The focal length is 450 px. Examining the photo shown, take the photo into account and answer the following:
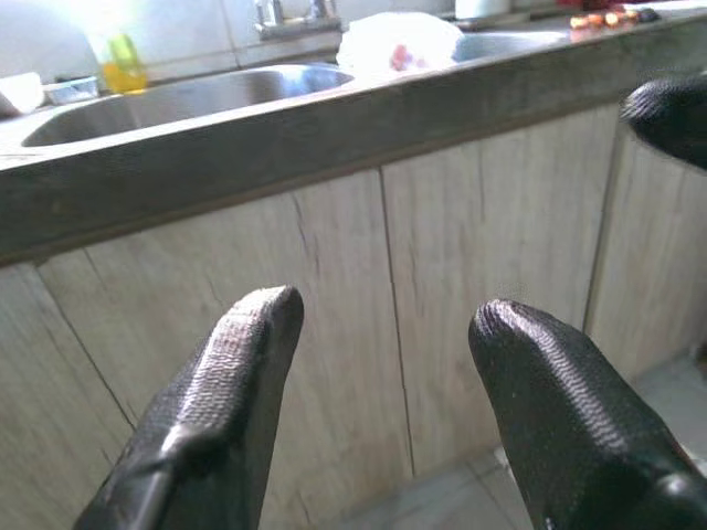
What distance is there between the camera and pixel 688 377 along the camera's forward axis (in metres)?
1.04

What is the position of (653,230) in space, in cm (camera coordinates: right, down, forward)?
(54.1, -6.4, 80.4)

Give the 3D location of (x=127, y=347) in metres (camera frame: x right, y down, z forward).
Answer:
(-0.270, 0.098, 0.531)

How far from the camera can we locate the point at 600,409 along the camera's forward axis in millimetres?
62

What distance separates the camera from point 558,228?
28.13 inches

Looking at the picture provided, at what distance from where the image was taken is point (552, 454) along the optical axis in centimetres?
6.8

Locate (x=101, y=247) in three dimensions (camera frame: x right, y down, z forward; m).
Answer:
(-0.265, -0.018, 0.466)

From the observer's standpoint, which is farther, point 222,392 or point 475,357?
point 475,357

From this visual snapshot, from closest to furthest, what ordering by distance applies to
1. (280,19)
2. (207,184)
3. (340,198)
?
(207,184), (340,198), (280,19)

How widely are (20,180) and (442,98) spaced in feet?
1.42

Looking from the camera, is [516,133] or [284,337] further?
[516,133]

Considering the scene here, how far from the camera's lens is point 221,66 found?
91.9 cm

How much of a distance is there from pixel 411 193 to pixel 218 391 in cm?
52.9

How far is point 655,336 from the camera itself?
979 mm

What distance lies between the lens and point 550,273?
762 mm

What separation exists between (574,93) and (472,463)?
729 mm

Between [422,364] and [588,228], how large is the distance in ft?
1.18

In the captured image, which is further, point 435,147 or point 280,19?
point 280,19

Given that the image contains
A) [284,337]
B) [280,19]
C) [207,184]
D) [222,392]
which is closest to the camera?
[222,392]

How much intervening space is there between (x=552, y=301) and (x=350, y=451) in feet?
1.47

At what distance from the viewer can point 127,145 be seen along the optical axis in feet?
1.37

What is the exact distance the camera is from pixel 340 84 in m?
0.69

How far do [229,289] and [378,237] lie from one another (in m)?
0.20
